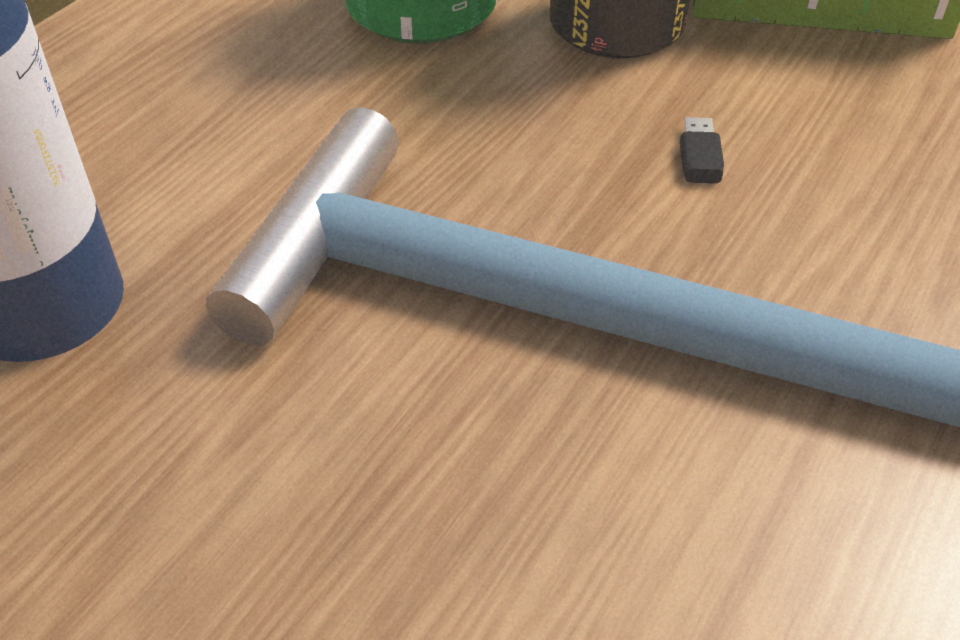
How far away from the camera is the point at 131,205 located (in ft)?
1.42

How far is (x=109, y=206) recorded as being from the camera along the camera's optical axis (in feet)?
1.42

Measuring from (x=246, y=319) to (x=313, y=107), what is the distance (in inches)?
5.56

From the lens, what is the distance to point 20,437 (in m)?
0.36

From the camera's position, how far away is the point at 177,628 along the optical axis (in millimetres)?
310

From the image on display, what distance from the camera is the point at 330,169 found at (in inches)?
16.05

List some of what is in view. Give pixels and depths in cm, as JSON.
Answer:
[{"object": "USB stick", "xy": [701, 151], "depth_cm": 44.3}]

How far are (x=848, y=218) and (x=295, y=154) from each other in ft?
0.76

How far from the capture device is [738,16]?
1.711 ft

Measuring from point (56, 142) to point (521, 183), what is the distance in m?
0.18

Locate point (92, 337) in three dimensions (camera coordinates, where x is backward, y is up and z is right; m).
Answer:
(-0.385, -0.006, -0.140)

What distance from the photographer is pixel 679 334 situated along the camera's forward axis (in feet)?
1.20

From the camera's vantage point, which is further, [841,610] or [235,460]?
[235,460]

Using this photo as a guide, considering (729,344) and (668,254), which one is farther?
(668,254)

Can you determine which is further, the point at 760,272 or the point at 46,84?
the point at 760,272

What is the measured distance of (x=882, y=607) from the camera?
0.32 m

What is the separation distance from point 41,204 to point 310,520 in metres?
0.13

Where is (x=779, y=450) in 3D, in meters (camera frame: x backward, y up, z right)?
(-0.352, -0.043, 0.099)
